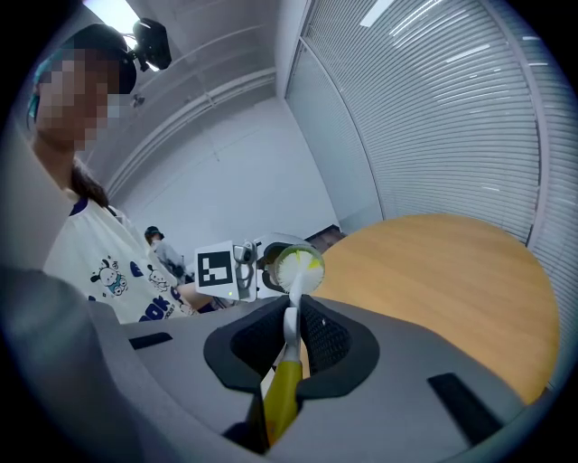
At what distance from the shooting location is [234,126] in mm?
1758

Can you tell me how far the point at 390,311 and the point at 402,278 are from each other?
0.133m

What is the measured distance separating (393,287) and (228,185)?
227.6cm

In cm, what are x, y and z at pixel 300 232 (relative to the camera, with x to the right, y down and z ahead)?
(10.6, 6.2, 230.0)

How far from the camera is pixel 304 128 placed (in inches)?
63.98

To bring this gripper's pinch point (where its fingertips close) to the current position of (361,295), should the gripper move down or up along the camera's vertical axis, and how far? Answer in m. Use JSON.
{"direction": "down", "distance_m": 0.175}

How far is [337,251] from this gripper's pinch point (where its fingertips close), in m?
0.647

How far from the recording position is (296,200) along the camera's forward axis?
6.952ft

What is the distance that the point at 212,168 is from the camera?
1.891 meters

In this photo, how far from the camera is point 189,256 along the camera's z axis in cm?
218.1

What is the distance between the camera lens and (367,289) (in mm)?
427

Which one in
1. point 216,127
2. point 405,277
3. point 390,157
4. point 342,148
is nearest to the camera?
point 405,277

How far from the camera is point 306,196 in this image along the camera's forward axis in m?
2.109

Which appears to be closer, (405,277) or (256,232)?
(405,277)

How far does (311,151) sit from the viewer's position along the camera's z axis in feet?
6.082

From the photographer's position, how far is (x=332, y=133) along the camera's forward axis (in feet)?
3.830

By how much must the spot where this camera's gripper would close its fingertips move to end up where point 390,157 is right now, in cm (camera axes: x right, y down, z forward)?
(65.4, -53.2, 63.8)

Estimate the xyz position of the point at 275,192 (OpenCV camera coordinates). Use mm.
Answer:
(-280, -572, 2063)

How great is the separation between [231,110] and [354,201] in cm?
233.0

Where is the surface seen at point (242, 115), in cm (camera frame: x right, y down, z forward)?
(-81.8, -180.5, 172.5)

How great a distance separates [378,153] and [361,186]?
420 millimetres

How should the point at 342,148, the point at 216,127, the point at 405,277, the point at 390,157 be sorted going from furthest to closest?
the point at 216,127
the point at 342,148
the point at 390,157
the point at 405,277

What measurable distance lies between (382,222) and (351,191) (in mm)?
745

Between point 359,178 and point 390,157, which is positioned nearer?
point 390,157

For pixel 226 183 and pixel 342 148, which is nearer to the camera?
pixel 342 148

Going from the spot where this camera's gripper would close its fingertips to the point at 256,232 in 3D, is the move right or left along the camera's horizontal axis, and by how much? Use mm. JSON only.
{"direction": "left", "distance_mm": 606}

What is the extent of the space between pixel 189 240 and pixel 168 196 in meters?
0.872
